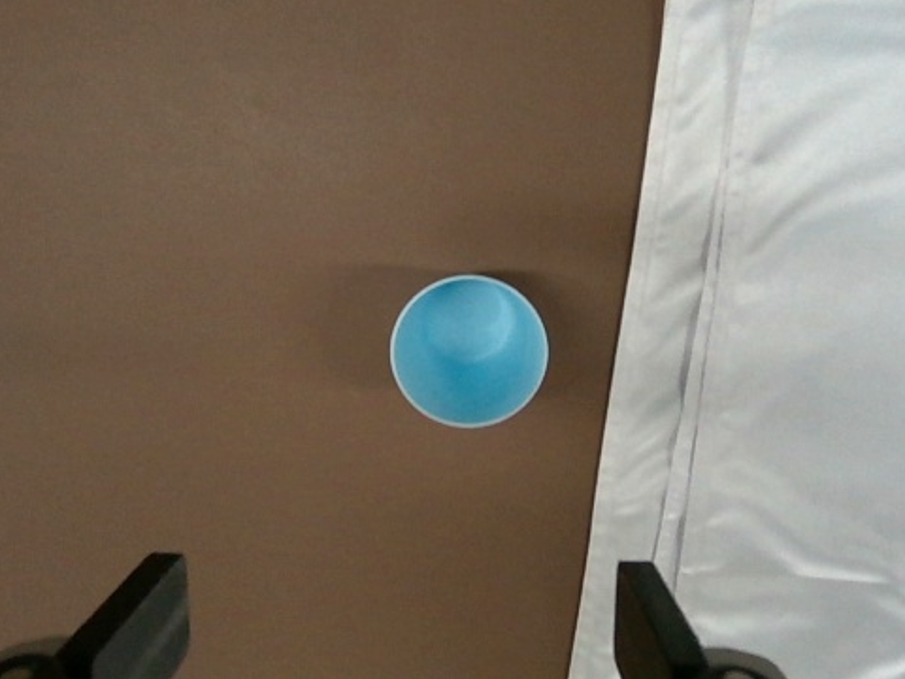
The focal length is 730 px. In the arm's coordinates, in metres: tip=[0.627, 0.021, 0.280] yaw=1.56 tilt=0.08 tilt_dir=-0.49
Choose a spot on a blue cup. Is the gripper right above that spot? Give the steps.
Blue cup: pixel (470, 338)
Where the gripper would land: (448, 349)
Offset right in the image: about 0.013 m
Offset up in the image: about 0.006 m
Image right, in the arm's axes = (cos(yaw), sin(yaw)) = (cos(1.56), sin(1.56)) = (0.011, 1.000)
Image up, in the arm's axes = (-sin(yaw), cos(yaw)) = (-1.000, 0.011)
Move = offset right * image right + offset up * image up = 0.013 * (0.011, 1.000) + 0.006 * (-1.000, 0.011) = (-0.006, 0.013) m
Target = tip + move = (0.627, 0.021) + (-0.006, 0.013) = (0.621, 0.034) m
Distance to move = sqrt((-0.006)^2 + 0.013^2) = 0.014 m
Lined up (within 0.02 m)? 0.014 < 0.02, so yes
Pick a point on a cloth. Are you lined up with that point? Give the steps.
Cloth: pixel (826, 427)
Where the gripper would land: (448, 349)
Offset right in the image: about 0.228 m
Offset up in the image: about -0.052 m
Image right, in the arm's axes = (cos(yaw), sin(yaw)) = (cos(1.56), sin(1.56)) = (0.011, 1.000)
Image up, in the arm's axes = (-sin(yaw), cos(yaw)) = (-1.000, 0.011)
Move = offset right * image right + offset up * image up = 0.228 * (0.011, 1.000) + (-0.052) * (-1.000, 0.011) = (0.055, 0.227) m
Target = tip + move = (0.627, 0.021) + (0.055, 0.227) = (0.682, 0.248) m
Distance to move = sqrt(0.055^2 + 0.227^2) = 0.234 m
Lined up (within 0.02 m)? 0.234 >= 0.02, so no
